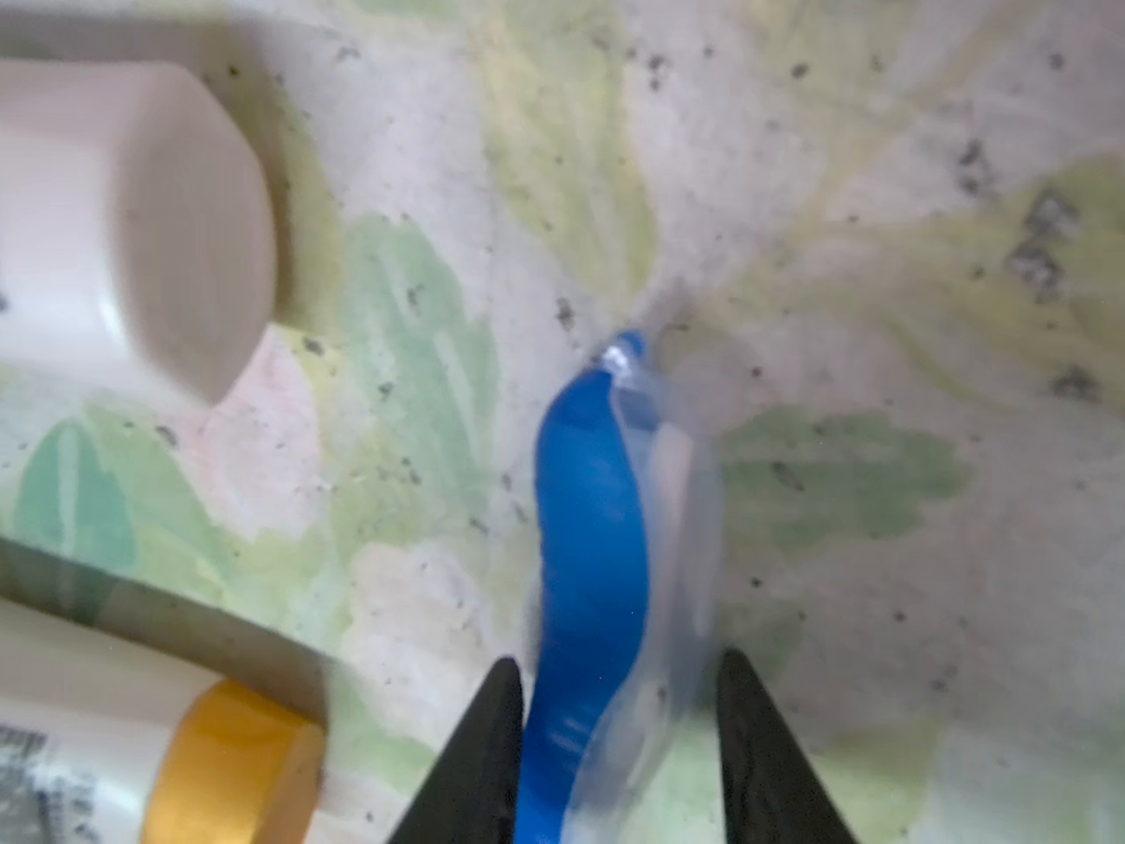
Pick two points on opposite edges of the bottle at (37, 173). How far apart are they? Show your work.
True span ≈ 3.4 cm
Endpoints: (25, 364), (44, 63)
Apparent span = √((44 − 25)² + (364 − 63)²) = 302 px
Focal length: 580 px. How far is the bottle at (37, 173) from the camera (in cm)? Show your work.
Depth = focal length × true span ÷ apparent span = 580 × 3.4 ÷ 302 = 6.5 cm
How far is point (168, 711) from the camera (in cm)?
10.2
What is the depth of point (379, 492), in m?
0.09
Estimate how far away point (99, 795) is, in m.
0.09
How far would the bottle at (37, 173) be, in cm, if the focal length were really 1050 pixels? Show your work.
Depth = focal length × true span ÷ apparent span = 1050 × 3.4 ÷ 302 = 11.8 cm
